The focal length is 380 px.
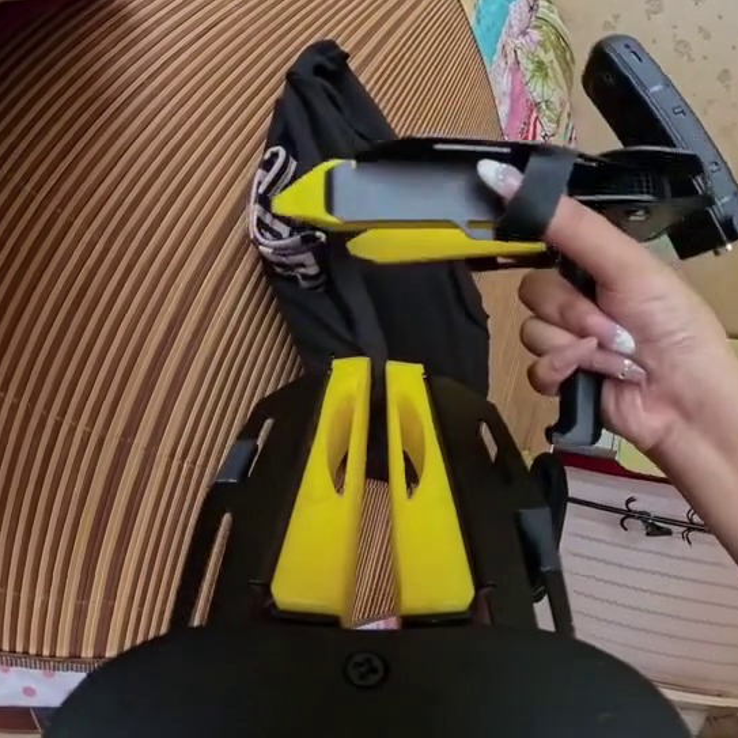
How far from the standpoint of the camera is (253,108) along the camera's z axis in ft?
0.72

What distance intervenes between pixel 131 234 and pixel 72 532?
0.526ft

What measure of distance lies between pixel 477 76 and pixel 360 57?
0.32 metres

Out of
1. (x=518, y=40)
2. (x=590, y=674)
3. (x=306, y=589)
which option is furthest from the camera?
(x=518, y=40)

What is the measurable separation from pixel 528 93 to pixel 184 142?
0.95 meters

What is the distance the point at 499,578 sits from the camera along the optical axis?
0.06 meters

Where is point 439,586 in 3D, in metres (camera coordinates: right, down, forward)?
(0.013, 0.040, 0.063)

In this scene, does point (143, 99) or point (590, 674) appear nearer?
point (590, 674)

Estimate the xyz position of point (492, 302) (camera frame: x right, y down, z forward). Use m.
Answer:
(0.207, -0.112, 0.617)

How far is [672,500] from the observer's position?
1.74m

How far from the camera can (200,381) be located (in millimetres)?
220

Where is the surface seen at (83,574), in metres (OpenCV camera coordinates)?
(-0.159, 0.112, 0.160)

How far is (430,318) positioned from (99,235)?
310mm

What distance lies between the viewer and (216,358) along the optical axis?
228 millimetres

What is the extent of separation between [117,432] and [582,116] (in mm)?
1567

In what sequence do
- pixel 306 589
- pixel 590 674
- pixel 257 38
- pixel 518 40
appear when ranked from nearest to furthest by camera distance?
pixel 590 674, pixel 306 589, pixel 257 38, pixel 518 40

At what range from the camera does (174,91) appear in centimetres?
17.4

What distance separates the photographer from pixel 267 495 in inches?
3.12

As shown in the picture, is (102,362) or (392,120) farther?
(392,120)

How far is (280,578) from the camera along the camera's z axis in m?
0.06

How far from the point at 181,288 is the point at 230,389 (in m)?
0.07

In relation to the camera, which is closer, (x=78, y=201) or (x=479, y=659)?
(x=479, y=659)

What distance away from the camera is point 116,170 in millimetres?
160
